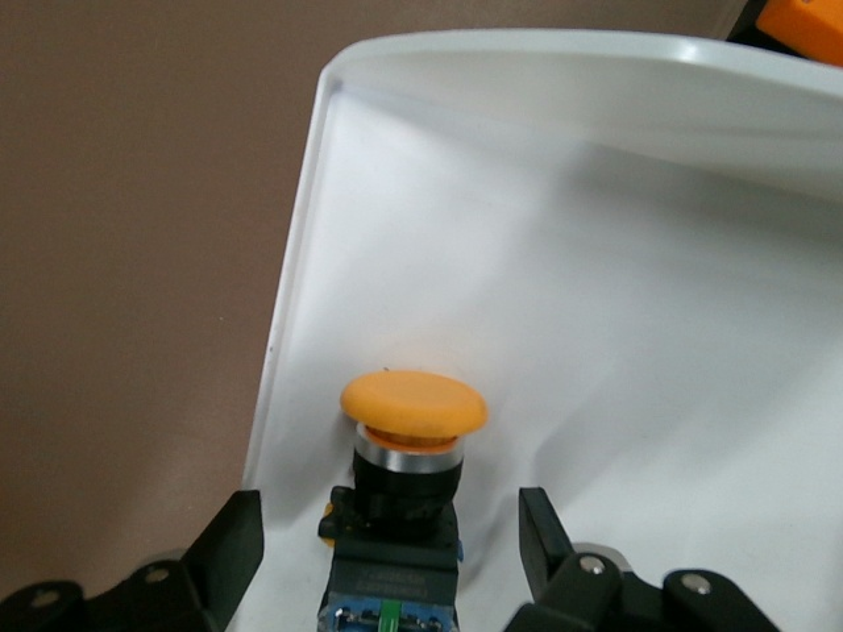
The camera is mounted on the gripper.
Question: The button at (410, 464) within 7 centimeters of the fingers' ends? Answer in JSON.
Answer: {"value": true}

